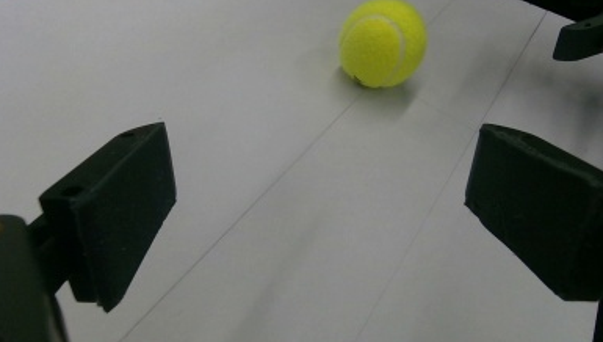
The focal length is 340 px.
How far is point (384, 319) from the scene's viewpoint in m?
0.185

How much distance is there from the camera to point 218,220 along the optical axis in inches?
7.96

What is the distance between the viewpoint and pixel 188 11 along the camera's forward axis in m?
0.312

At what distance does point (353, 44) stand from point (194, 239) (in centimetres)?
17.2

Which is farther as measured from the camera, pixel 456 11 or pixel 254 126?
pixel 456 11

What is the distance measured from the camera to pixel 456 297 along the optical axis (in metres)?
0.197

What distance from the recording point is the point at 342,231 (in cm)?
21.0

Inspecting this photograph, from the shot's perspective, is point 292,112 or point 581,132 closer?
point 292,112

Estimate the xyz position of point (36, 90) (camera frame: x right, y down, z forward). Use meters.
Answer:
(-0.186, -0.057, 0.236)

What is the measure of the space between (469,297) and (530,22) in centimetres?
34.8

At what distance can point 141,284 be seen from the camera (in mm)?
176

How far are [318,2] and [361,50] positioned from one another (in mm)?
141

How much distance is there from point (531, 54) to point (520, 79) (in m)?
0.051

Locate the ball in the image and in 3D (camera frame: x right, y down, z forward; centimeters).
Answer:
[382, 41], at (5.7, -9.1, 23.7)

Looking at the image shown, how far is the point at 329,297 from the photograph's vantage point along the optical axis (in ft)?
0.613

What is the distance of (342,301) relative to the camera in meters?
0.186

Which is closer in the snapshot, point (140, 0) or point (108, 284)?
point (108, 284)

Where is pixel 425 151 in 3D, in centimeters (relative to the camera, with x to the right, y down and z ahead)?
(9.3, -1.5, 25.7)
